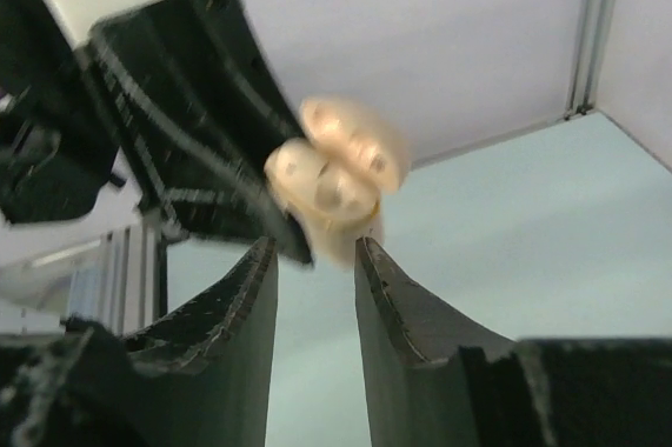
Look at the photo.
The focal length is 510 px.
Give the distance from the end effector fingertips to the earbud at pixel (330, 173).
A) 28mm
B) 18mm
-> A) 28mm
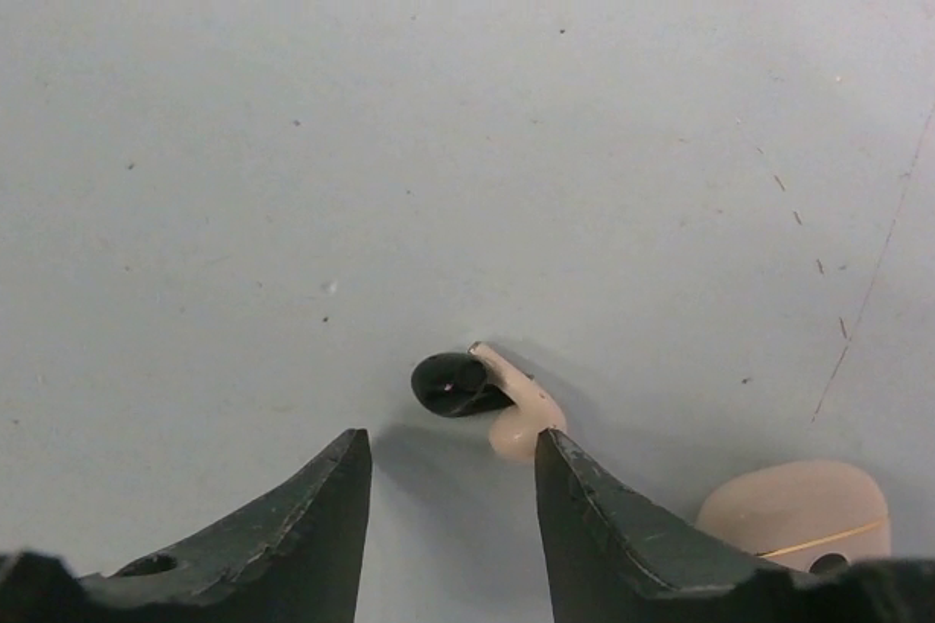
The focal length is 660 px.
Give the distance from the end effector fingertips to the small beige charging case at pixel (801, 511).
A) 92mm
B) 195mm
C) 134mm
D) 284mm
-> A) 92mm
